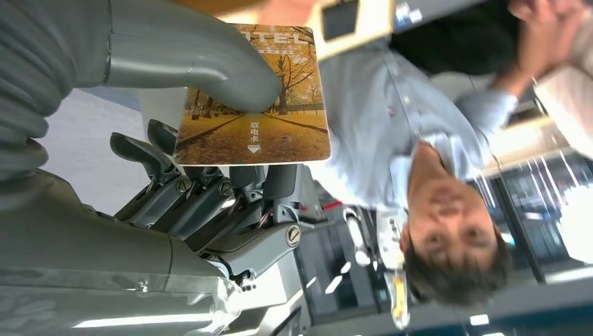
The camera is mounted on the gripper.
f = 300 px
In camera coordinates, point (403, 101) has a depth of 18.8 in.
